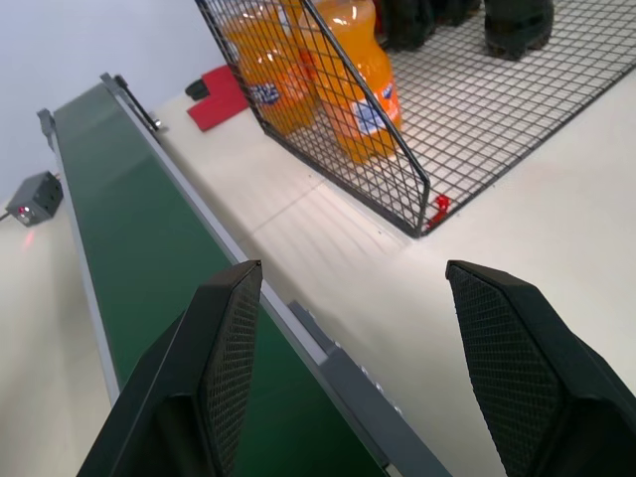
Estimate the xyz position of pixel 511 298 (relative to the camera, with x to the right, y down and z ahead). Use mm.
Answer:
(37, 11, 75)

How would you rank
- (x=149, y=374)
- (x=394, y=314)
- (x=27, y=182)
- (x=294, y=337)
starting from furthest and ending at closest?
(x=27, y=182) → (x=394, y=314) → (x=294, y=337) → (x=149, y=374)

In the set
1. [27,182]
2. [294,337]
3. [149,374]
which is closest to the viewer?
[149,374]

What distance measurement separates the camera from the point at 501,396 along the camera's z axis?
0.249 feet

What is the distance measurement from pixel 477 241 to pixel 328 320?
4.46 inches

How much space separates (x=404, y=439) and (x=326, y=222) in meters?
0.209

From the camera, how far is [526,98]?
338 millimetres

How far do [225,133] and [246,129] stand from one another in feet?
0.101

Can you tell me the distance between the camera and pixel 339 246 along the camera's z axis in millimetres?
303

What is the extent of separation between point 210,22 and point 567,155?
1.053 ft

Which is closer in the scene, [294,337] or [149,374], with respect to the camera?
[149,374]

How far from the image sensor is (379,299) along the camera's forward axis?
0.261 m

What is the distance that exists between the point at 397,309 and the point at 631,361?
121 millimetres

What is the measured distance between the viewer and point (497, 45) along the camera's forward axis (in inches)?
14.67

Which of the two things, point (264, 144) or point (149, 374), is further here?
point (264, 144)

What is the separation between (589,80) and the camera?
0.326m

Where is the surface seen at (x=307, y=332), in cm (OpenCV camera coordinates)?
(-0.4, 4.0, 17.2)

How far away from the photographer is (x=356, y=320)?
0.842 ft

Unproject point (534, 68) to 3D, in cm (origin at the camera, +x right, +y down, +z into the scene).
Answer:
(20.3, -16.2, 36.3)

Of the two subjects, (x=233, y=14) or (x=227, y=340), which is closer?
(x=227, y=340)

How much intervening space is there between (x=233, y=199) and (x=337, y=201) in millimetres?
113

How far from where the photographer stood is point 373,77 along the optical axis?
300 mm

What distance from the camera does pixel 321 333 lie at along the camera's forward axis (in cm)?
17.1
